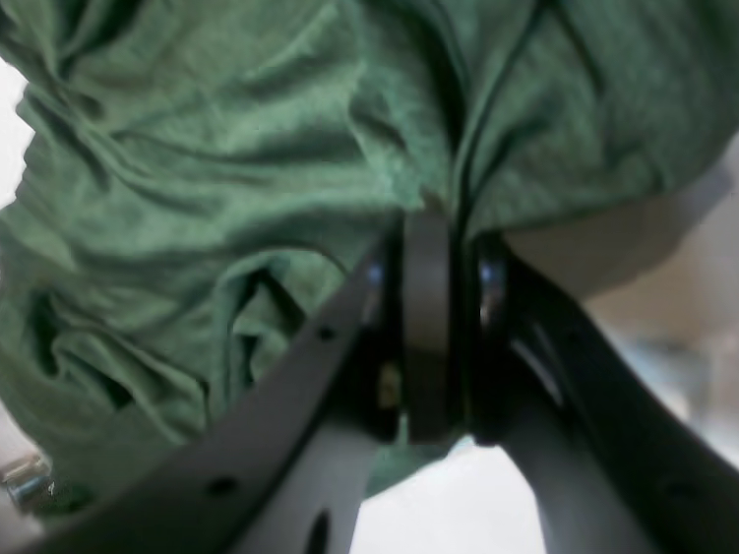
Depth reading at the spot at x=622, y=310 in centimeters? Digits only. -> 15.9
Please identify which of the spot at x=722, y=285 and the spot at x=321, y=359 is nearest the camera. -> spot at x=321, y=359
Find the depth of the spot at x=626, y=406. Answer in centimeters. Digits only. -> 6.5
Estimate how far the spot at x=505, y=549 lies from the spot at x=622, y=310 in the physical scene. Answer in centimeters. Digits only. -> 13.1
